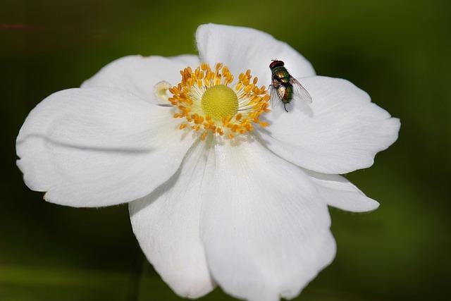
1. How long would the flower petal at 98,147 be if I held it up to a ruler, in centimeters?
Around 2.8 centimetres, longest side.
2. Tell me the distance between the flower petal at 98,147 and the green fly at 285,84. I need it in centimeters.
I get 3.4 centimetres.
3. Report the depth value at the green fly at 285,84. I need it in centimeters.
The depth is 13.3 centimetres.
